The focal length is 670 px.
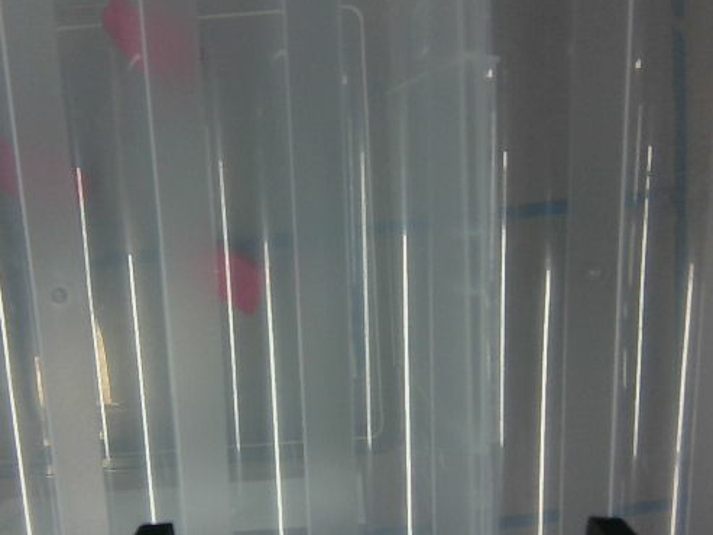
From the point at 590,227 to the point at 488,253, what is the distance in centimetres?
4.7

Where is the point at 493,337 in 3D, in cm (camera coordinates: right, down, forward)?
(6.4, 3.3, 31.1)

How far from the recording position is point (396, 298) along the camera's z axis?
30.5 centimetres

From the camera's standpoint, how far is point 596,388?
31.6 cm

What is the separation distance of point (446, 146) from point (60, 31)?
17.1cm

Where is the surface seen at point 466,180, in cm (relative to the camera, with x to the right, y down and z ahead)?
(4.9, -3.9, 29.9)

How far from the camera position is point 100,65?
0.927ft

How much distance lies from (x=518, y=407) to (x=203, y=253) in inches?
6.41

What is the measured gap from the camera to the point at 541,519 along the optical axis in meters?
0.33

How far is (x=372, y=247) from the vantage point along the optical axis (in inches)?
11.85

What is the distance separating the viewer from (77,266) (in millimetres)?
295

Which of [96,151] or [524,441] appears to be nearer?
[96,151]

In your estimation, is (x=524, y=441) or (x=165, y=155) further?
(x=524, y=441)

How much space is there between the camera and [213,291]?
0.30 meters

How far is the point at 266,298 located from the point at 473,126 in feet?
0.39

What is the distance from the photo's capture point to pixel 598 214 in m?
0.30

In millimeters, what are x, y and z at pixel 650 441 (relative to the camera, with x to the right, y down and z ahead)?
(140, 83, 321)

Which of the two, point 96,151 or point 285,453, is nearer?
point 96,151

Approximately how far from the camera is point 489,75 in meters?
0.29

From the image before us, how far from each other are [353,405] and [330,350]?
0.095 feet
